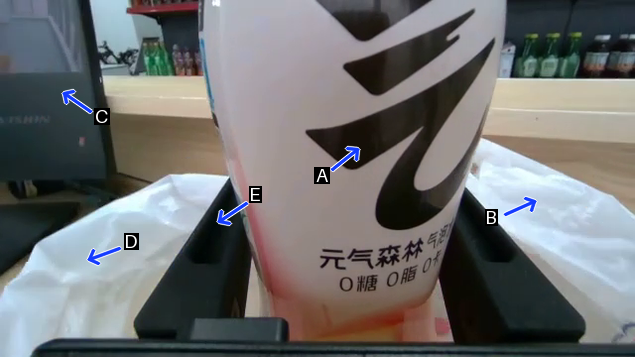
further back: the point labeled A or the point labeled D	the point labeled D
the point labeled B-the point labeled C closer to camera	the point labeled B
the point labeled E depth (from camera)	4 inches
